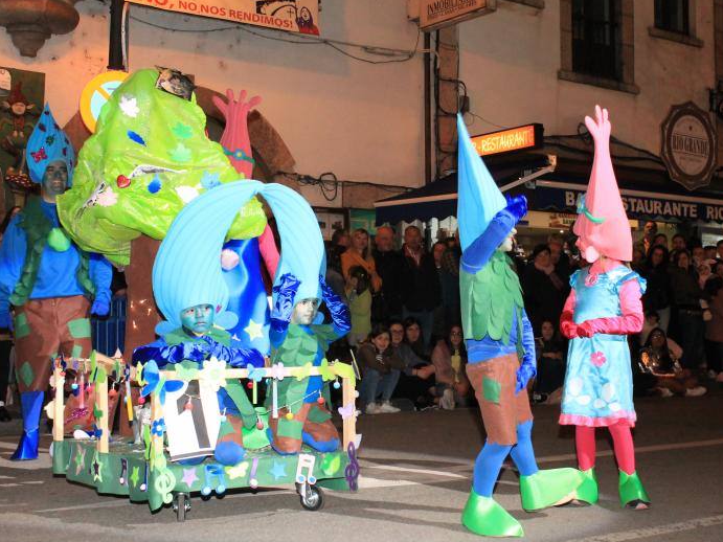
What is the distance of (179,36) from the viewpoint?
1447 cm

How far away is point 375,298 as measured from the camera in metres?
12.8

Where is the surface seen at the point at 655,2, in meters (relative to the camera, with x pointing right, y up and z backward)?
(5.53, 5.05, -21.16)

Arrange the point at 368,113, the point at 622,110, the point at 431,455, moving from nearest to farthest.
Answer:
the point at 431,455 < the point at 368,113 < the point at 622,110

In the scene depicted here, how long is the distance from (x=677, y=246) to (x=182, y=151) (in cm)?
1099

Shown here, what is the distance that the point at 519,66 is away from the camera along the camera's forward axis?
60.6 ft

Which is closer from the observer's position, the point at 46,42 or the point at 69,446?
the point at 69,446

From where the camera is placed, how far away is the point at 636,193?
1563cm

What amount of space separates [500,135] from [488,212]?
9253 millimetres

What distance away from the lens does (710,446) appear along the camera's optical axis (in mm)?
9395

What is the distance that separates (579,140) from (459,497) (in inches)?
507

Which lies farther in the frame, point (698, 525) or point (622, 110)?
point (622, 110)

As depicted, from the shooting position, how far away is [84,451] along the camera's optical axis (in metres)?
6.60

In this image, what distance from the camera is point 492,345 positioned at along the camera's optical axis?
6.06 meters

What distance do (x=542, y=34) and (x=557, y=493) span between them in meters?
13.6

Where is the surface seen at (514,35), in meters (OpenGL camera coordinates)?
(2.50, 3.86, -18.42)

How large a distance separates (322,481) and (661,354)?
8.17 m

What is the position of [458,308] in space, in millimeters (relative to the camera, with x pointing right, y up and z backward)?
(1135, -433, -13144)

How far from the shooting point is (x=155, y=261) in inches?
248

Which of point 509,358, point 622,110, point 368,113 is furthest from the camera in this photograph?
point 622,110

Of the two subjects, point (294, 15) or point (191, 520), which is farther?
point (294, 15)

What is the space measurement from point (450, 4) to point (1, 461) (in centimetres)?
1007

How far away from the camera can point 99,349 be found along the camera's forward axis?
10.9 m
